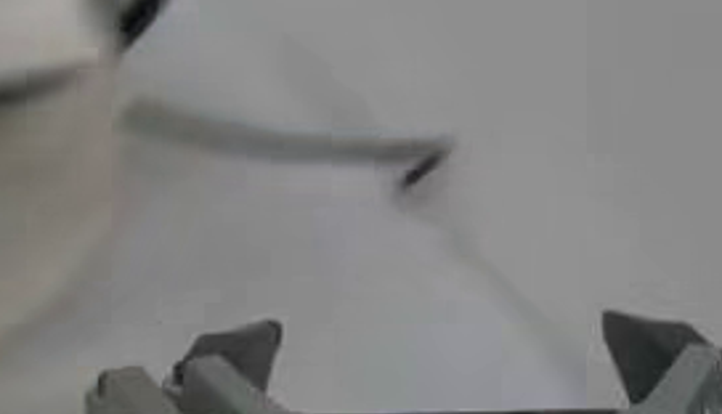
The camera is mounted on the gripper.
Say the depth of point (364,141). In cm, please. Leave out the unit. 57.9
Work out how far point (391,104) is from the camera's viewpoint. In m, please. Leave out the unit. 0.554
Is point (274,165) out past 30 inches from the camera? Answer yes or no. No.
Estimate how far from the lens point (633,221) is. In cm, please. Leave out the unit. 44.3
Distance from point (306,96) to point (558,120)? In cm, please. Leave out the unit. 21.0
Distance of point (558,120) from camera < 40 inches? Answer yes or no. Yes.
